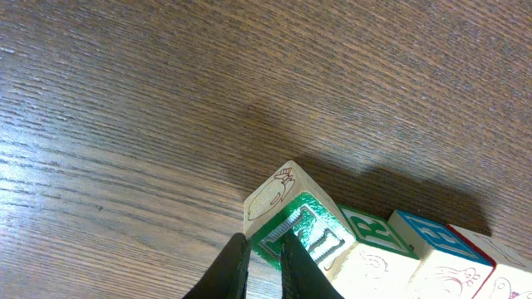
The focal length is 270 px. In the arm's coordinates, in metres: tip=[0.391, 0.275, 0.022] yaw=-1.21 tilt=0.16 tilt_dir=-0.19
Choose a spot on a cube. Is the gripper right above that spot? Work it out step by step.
Cube: at (453, 271)
Going straight down, the gripper lands at: (263, 247)
Gap right in the picture: about 0.076 m
Gap up in the picture: about -0.017 m
Picture right, in the arm's axes = (cos(yaw), sin(yaw)) = (cos(-1.21), sin(-1.21)) = (0.353, -0.936)
Picture up, in the arm's axes = (-sin(yaw), cos(yaw)) = (0.936, 0.353)
Move = gap right * picture right + gap up * picture up = 0.076 * (0.353, -0.936) + (-0.017) * (0.936, 0.353) = (0.011, -0.077) m
New position = tip + move = (0.391, 0.275) + (0.011, -0.077) = (0.402, 0.198) m
Distance to move = sqrt(0.011^2 + (-0.077)^2) = 0.078 m
Lined up (within 0.02 m)? 0.078 >= 0.02, so no
